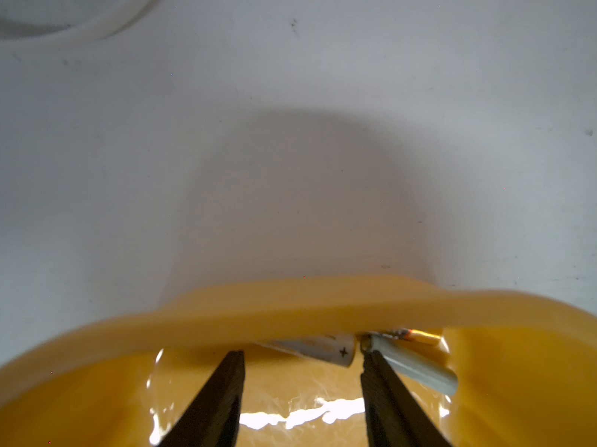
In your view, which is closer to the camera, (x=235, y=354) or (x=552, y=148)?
(x=235, y=354)

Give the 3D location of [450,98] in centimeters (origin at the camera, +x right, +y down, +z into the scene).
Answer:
(6.8, -5.2, 11.0)

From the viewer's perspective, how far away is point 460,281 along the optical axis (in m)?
0.115

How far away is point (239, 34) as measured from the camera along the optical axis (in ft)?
0.340

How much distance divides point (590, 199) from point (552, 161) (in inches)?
1.05

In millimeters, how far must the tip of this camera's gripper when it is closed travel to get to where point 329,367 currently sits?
22

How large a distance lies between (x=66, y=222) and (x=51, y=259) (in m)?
0.015

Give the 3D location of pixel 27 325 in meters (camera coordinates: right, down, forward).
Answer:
(-0.110, 0.039, 0.105)

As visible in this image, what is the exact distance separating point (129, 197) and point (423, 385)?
14.8cm

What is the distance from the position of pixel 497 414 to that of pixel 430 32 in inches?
5.88

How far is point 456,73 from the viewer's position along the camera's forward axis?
110mm

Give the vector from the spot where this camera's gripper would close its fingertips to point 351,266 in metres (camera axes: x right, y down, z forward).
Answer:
(0.021, -0.031, 0.016)

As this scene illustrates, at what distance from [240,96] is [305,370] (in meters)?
0.114

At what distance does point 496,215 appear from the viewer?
114mm

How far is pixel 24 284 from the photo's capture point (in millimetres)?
104

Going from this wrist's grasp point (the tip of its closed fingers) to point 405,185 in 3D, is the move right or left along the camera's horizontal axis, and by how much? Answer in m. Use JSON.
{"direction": "right", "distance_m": 0.045}

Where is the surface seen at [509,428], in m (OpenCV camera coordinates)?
(0.077, 0.070, 0.090)

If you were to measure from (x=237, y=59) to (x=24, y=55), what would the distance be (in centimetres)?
8.1

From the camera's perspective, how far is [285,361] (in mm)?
111

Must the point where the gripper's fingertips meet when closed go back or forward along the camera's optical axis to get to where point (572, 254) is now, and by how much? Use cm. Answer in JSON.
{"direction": "forward", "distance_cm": 2.1}

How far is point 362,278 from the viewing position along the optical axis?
0.368 ft

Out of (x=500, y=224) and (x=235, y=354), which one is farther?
(x=500, y=224)

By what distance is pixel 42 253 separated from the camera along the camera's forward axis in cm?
10.4

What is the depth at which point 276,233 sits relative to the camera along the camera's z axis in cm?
10.9
